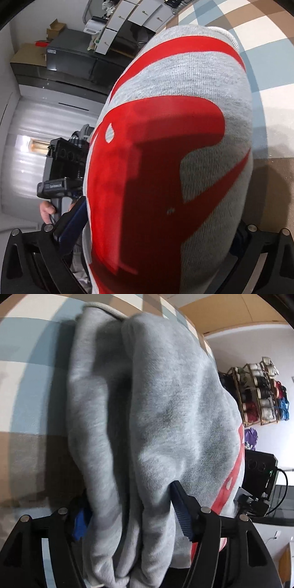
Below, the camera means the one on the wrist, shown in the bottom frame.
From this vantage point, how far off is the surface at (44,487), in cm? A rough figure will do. 8 centimetres
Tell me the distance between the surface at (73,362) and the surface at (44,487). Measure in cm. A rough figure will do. 10 centimetres
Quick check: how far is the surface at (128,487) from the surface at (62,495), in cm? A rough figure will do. 6 centimetres
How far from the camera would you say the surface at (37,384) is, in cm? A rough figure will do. 7 centimetres
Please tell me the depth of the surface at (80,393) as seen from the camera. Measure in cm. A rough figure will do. 8 centimetres
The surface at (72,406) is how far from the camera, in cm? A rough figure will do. 8 centimetres
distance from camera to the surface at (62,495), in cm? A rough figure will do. 9 centimetres
